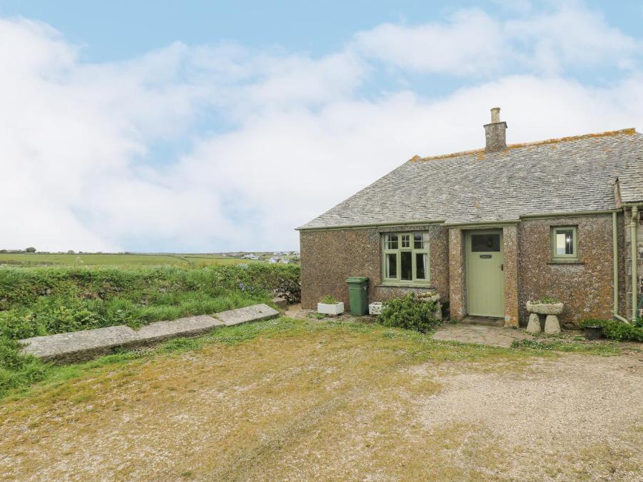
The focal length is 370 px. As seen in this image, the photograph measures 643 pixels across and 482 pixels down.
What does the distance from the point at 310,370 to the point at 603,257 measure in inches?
339

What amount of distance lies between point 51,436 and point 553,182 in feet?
44.9

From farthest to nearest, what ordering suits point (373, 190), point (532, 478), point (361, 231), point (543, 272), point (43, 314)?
point (373, 190) > point (361, 231) > point (543, 272) > point (43, 314) > point (532, 478)

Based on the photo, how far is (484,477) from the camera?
3556 millimetres

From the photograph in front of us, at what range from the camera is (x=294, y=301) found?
16853mm

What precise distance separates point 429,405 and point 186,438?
326 cm

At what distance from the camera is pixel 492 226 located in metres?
10.9

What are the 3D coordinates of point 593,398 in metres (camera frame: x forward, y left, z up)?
(5.28, -4.00, -2.32)

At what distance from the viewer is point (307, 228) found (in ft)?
48.0

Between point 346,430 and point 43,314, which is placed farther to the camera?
point 43,314

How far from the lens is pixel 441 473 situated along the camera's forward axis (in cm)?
362

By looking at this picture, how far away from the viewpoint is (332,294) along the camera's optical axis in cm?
1412

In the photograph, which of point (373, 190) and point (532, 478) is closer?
point (532, 478)

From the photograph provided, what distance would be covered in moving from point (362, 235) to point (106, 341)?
855 cm

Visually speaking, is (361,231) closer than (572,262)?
No

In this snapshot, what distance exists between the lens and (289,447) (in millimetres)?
4205

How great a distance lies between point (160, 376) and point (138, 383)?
0.41 m

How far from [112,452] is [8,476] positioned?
3.10 ft

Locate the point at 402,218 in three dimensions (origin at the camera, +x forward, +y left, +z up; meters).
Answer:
(12.84, -2.85, 0.77)

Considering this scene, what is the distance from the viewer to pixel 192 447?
431cm

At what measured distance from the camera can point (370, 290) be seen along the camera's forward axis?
13.3m

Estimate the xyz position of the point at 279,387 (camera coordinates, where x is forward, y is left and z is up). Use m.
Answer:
(6.12, 0.68, -2.44)

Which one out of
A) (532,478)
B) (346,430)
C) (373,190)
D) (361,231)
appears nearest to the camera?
(532,478)
